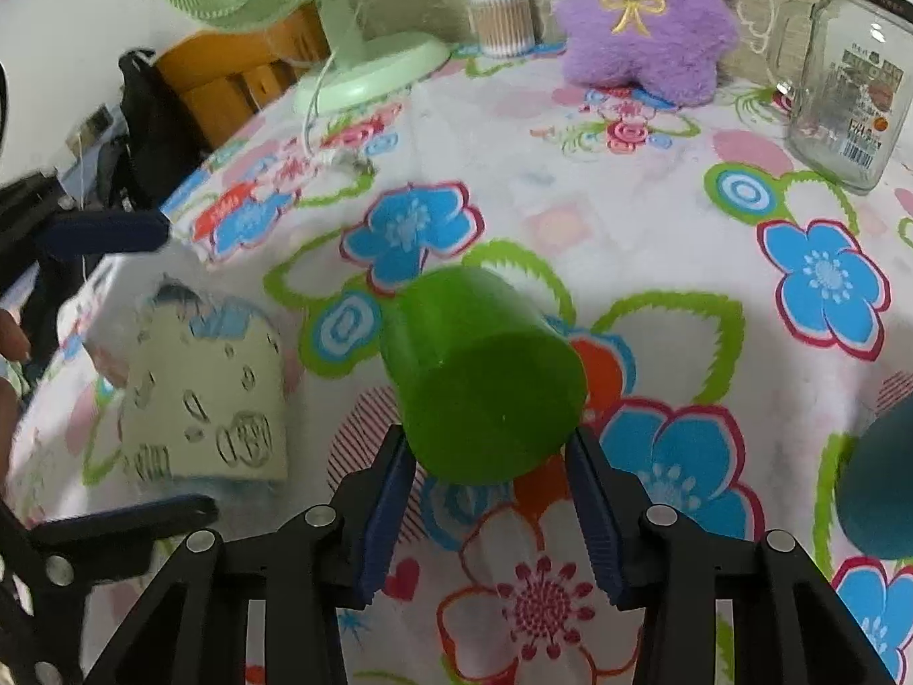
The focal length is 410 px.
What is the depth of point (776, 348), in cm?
14.0
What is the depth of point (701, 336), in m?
0.149
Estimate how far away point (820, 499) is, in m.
0.105
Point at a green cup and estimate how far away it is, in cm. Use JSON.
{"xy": [491, 390], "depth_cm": 10.0}
